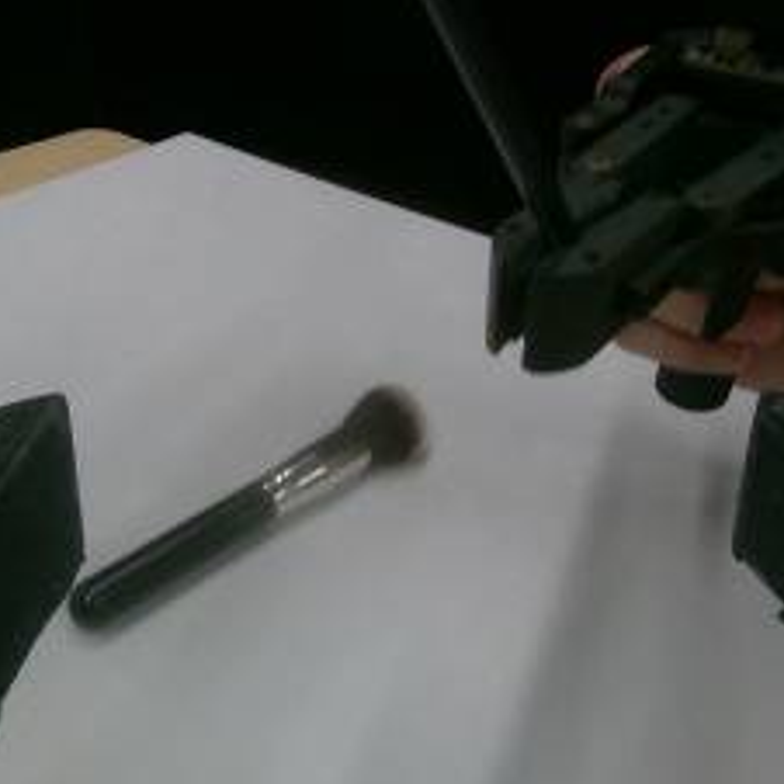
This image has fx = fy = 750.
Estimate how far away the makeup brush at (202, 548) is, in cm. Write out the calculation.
Actual size ≈ 15.1 cm
Endpoints: (84, 627), (410, 410)
Apparent size = √((410 − 84)² + (627 − 410)²) = 392 px
Depth = focal length × actual size / apparent size = 750 × 15.1 / 392 = 28.9 cm
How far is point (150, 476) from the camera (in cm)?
30.1
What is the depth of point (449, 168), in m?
1.035
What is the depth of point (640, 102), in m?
0.192
